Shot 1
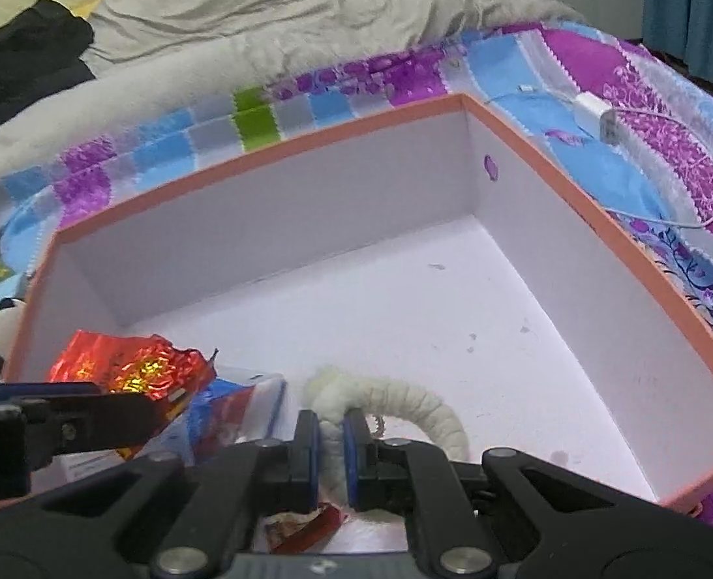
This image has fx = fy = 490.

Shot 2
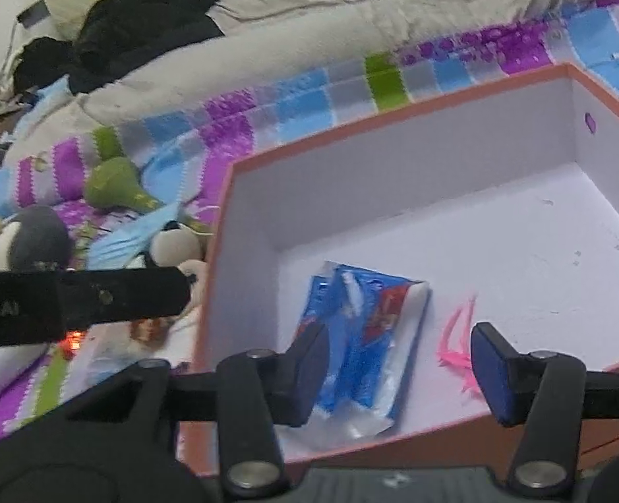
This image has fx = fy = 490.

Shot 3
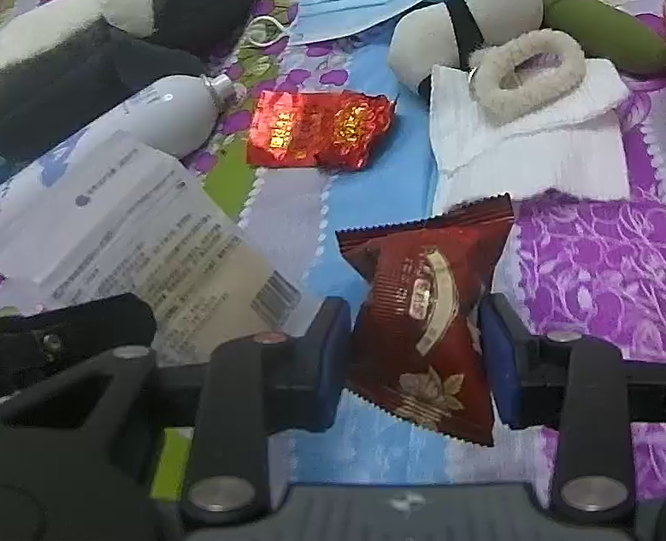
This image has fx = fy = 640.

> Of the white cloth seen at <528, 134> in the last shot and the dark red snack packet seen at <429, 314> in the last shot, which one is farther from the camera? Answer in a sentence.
Of the dark red snack packet seen at <429, 314> in the last shot and the white cloth seen at <528, 134> in the last shot, the camera is farther from the white cloth.
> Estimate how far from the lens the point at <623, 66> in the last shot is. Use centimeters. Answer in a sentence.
The depth of the point at <623, 66> in the last shot is 35.1 centimeters.
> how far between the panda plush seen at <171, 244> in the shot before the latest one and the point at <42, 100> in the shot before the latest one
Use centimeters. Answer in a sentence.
Taking depth into account, the panda plush seen at <171, 244> in the shot before the latest one and the point at <42, 100> in the shot before the latest one are 145.1 centimeters apart.
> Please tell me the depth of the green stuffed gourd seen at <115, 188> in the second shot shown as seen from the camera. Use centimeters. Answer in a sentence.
The distance between the camera and the green stuffed gourd seen at <115, 188> in the second shot shown comes out to 71.8 centimeters.
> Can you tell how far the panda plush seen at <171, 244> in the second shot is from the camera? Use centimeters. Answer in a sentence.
From the lens, the panda plush seen at <171, 244> in the second shot is about 51.9 centimeters away.
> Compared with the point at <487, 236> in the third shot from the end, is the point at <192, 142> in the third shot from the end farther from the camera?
yes
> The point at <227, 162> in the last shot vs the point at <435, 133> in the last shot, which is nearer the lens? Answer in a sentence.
Depth-wise, of the point at <227, 162> in the last shot and the point at <435, 133> in the last shot, the nearer is the point at <435, 133> in the last shot.
